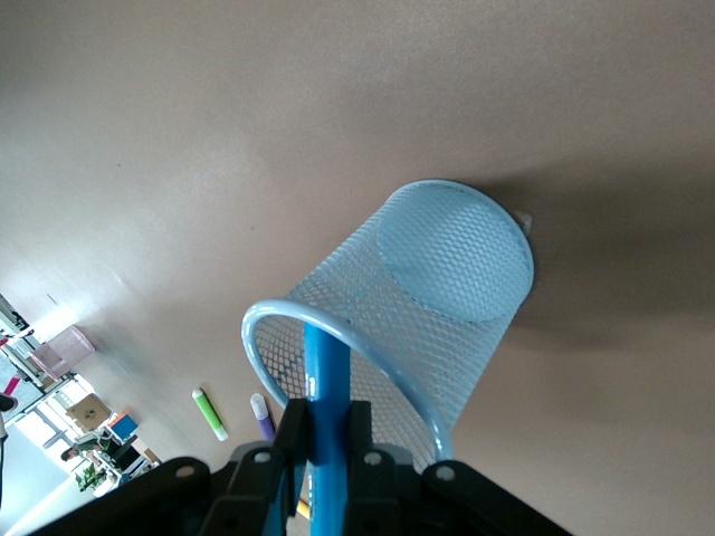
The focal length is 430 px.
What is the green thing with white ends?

Marker

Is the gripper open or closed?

The gripper is closed around a blue object.

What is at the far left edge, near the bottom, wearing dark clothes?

A person.

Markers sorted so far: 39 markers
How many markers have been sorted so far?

39 markers have been sorted so far.

Quick one: depth of the cup at pixel (447, 289)? (Unit: cm) Just the number.

15.2

